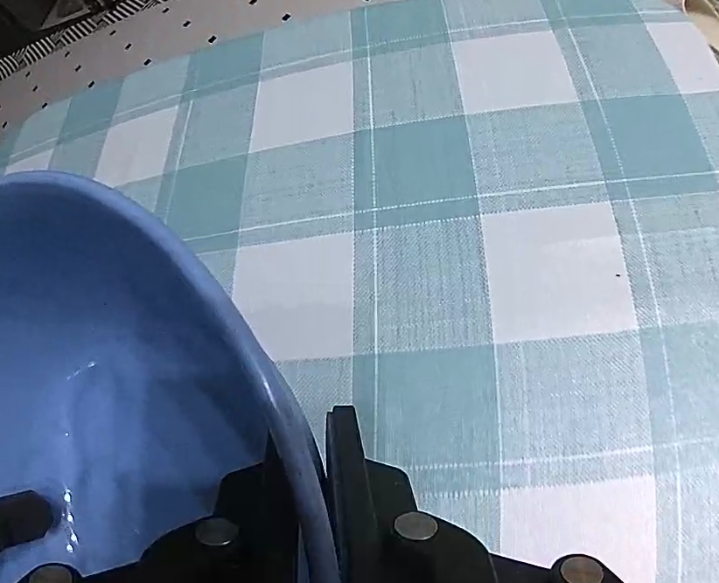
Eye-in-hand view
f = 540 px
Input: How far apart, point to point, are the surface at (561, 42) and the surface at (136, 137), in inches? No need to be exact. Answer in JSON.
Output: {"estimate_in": 14}
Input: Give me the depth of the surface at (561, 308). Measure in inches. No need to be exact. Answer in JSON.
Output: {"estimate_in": 10}
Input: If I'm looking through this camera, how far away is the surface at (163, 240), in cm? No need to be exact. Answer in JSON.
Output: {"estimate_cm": 10}
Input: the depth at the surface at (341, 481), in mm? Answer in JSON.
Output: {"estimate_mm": 91}
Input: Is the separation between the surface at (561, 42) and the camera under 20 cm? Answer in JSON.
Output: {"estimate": false}
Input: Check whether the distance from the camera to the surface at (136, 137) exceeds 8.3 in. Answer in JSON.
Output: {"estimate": true}
